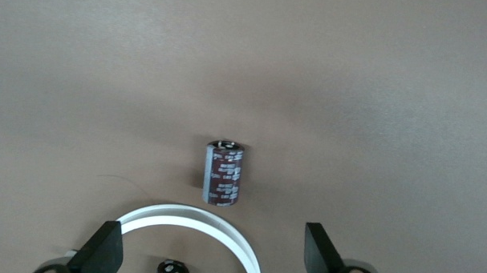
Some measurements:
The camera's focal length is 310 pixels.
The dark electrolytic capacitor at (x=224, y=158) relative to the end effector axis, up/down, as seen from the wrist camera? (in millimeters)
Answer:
28 mm up relative to the gripper axis.
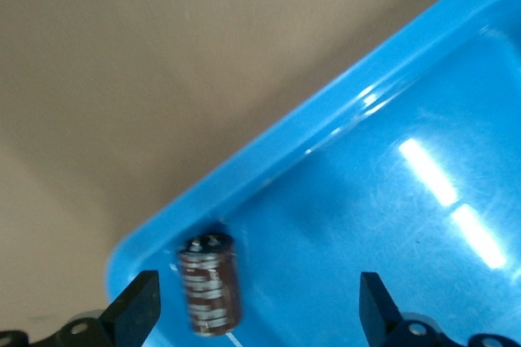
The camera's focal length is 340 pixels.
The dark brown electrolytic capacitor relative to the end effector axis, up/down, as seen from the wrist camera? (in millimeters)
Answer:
17 mm up relative to the gripper axis.
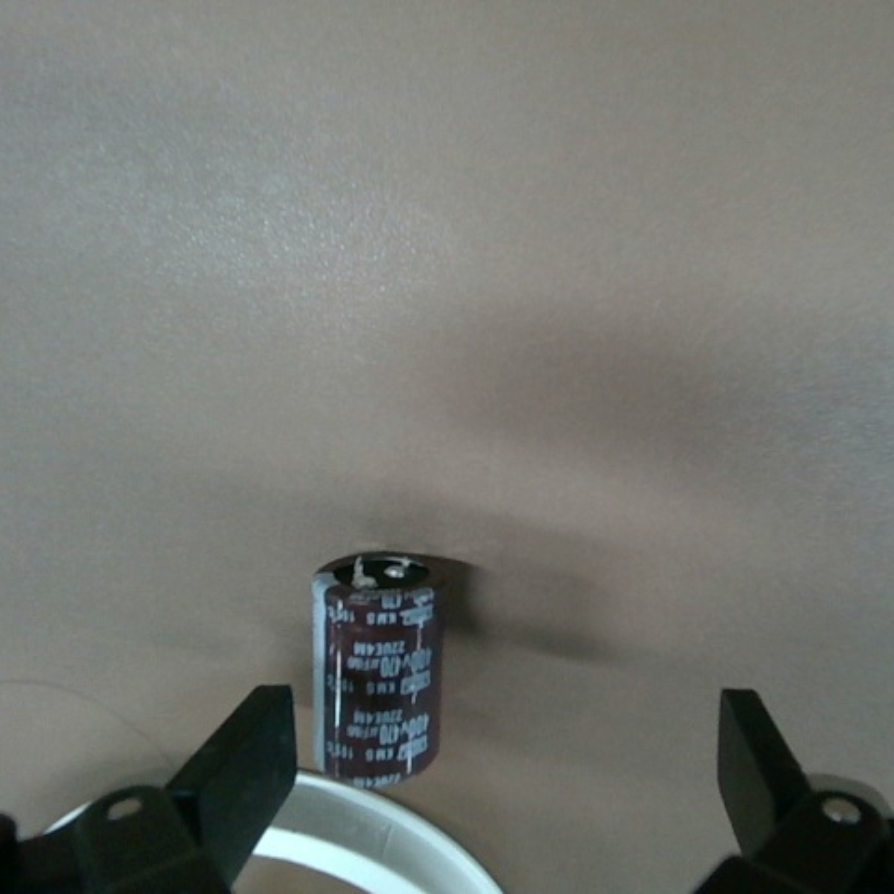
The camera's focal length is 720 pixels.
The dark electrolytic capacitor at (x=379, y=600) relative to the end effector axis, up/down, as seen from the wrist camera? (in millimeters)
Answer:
32 mm up relative to the gripper axis.
